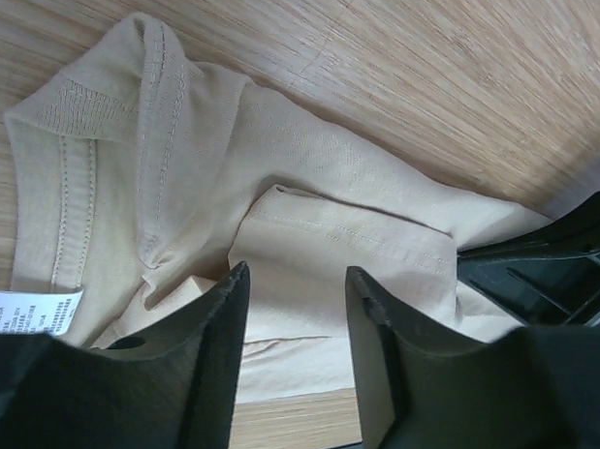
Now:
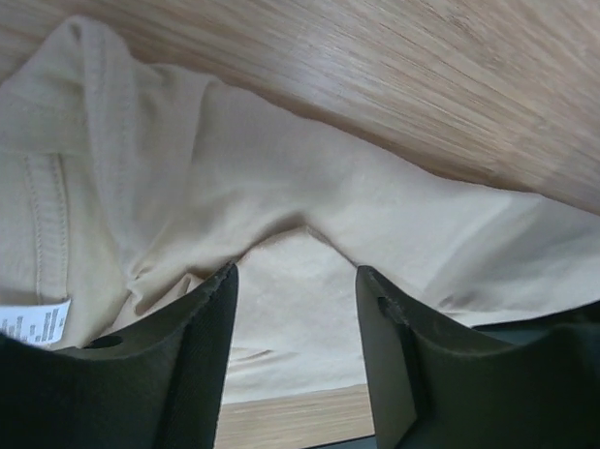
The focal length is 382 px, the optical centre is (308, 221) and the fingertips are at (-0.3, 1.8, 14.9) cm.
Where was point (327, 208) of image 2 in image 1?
[337, 206]
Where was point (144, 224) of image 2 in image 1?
[175, 213]
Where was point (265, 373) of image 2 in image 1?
[259, 373]
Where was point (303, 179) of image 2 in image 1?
[320, 177]
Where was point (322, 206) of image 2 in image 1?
[332, 204]
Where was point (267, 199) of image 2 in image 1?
[284, 196]
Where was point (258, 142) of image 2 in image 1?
[283, 141]
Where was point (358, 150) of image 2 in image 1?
[369, 153]
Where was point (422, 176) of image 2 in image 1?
[421, 180]
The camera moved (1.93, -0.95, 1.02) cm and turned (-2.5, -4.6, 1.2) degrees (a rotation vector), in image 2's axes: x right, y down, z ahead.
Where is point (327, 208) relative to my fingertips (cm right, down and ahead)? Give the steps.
Same point in image 1: (337, 206)
Lens distortion: small
Corrected for the turn = (337, 206) rotated by (2.5, 4.6, -1.2) degrees = (368, 188)
Parallax in x = 368 - 327 = 41 px
Pixels from centre = 368 - 308 = 60 px
Depth = (focal length × move right - pixels from centre × move ahead) / parallax = (382 × 1.93 - 60 × 1.02) / 41 = (737.26 - 61.2) / 41 = 676.06 / 41 = 16.5 cm
Right of the camera = (x - centre x) × depth / focal length = (327 - 308) × 16.5 / 382 = 0.8 cm
Down from the camera = (y - centre y) × depth / focal length = (208 - 221) × 16.5 / 382 = -0.6 cm
Offset = (right, down, depth) - fingertips = (0.8, -0.6, 16.5) - (-0.3, 1.8, 14.9) = (1.1, -2.4, 1.6) cm
Between the fingers? no
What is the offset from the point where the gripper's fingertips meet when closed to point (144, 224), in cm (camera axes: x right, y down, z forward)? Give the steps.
Same point in image 1: (175, 213)
Lens distortion: small
Corrected for the turn = (175, 213) rotated by (2.5, 4.6, -1.2) degrees = (208, 199)
Parallax in x = 208 - 144 = 64 px
Pixels from centre = 208 - 308 = -100 px
Depth = (focal length × move right - pixels from centre × move ahead) / parallax = (382 × 1.93 - (-100) × 1.02) / 64 = (737.26 - (-102)) / 64 = 839.26 / 64 = 13.1 cm
Right of the camera = (x - centre x) × depth / focal length = (144 - 308) × 13.1 / 382 = -5.6 cm
Down from the camera = (y - centre y) × depth / focal length = (224 - 221) × 13.1 / 382 = 0.1 cm
Offset = (right, down, depth) - fingertips = (-5.6, 0.1, 13.1) - (-0.3, 1.8, 14.9) = (-5.3, -1.7, -1.8) cm
Between the fingers? no
